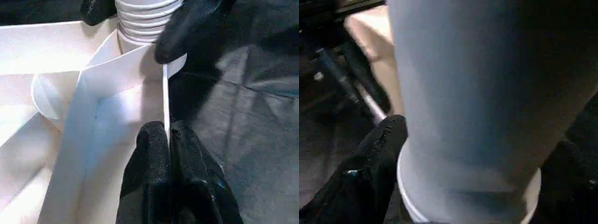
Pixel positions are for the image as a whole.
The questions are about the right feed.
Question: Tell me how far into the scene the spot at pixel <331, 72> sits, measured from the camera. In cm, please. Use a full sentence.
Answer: The spot at pixel <331, 72> sits 28.6cm from the camera.

